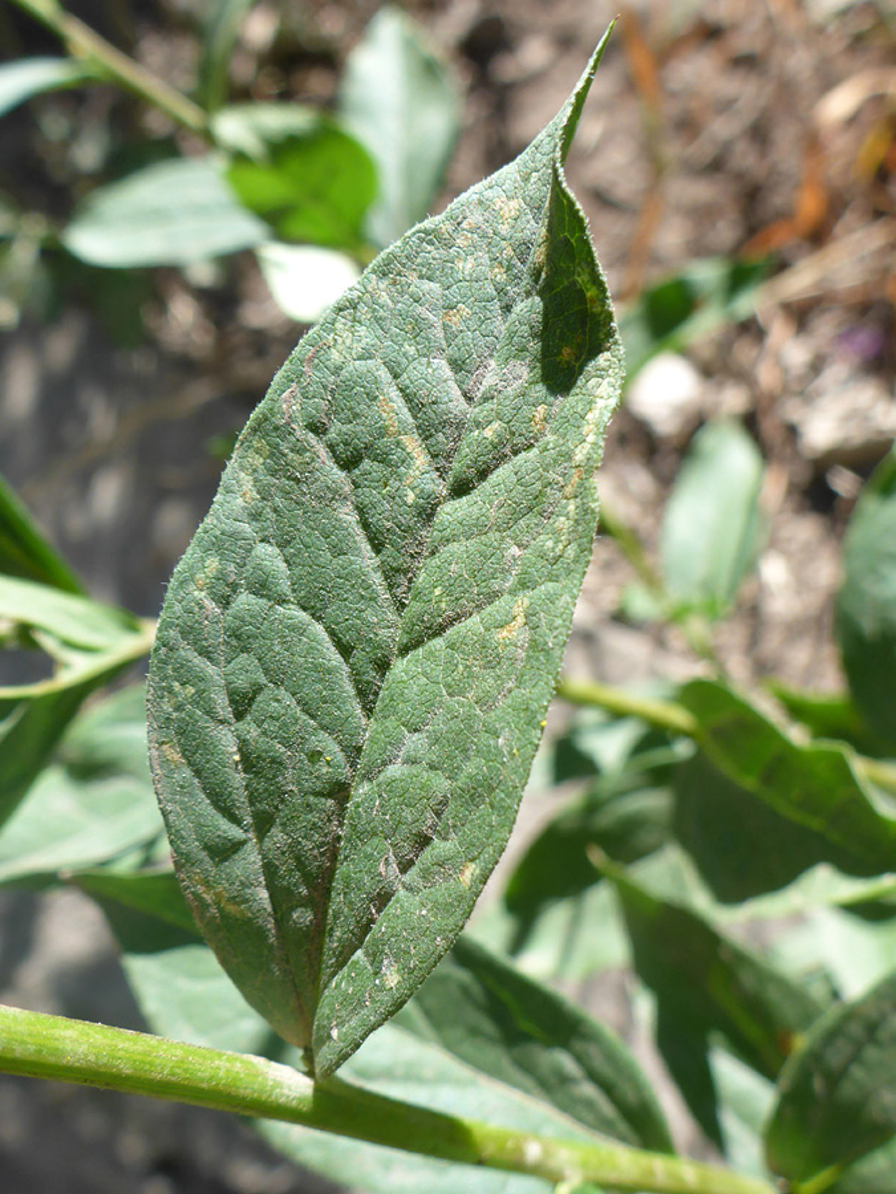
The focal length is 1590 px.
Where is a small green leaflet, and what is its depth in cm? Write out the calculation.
Location: (388, 604)
Opposite edges: (268, 1018), (603, 47)
Size in pixels = √((603 - 268)² + (1018 - 47)²) = 1027 px
Physical size ≈ 7.2 cm
Depth = focal length · physical size / size in pixels = 1590 · 7.2 / 1027 = 11.1 cm
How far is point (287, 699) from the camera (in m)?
0.116
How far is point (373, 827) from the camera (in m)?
0.114
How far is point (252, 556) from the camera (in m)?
0.114
